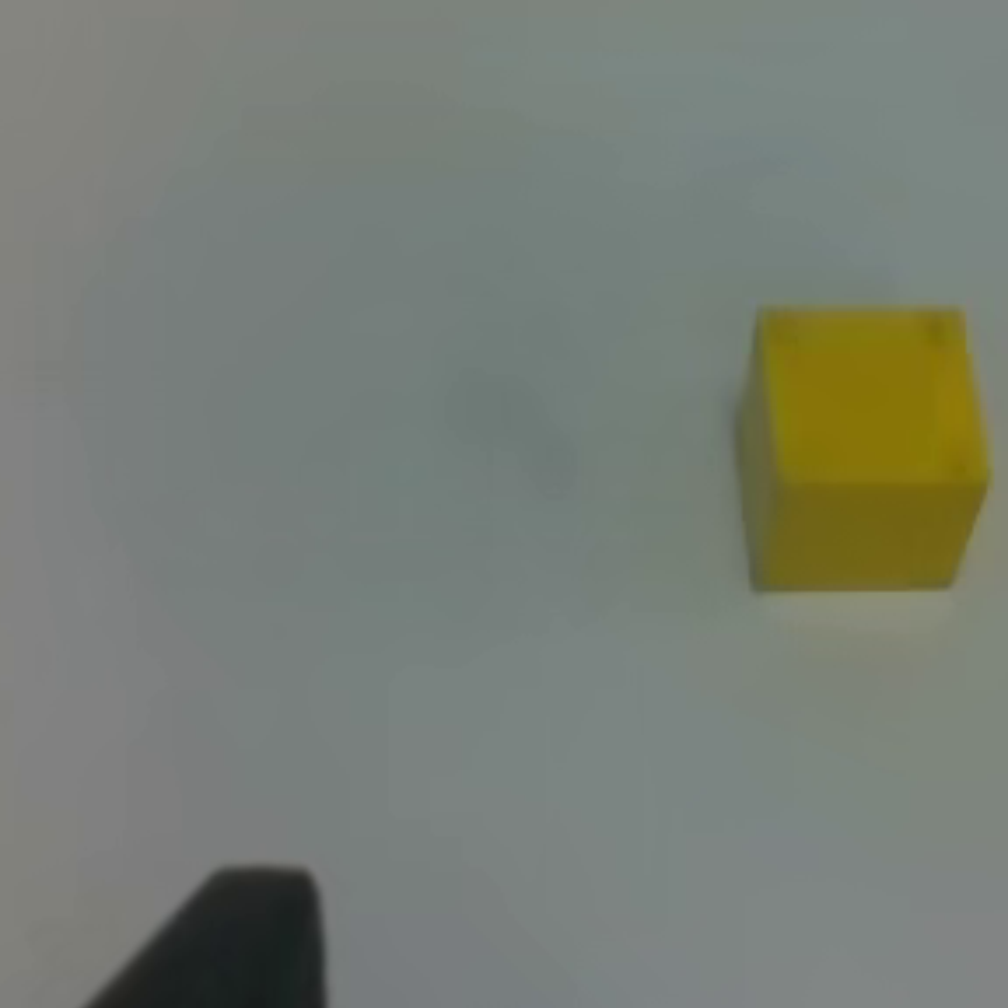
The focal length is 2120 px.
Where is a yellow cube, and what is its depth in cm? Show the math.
Location: (862, 411)
Opposite edges: (864, 309), (864, 589)
Size in the image = 589 - 309 = 280 px
Actual size ≈ 5.3 cm
Distance = focal length * actual size / size in the image = 2120 * 5.3 / 280 = 40.1 cm
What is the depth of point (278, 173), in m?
0.460
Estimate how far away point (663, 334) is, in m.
0.436
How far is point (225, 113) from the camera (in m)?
0.470
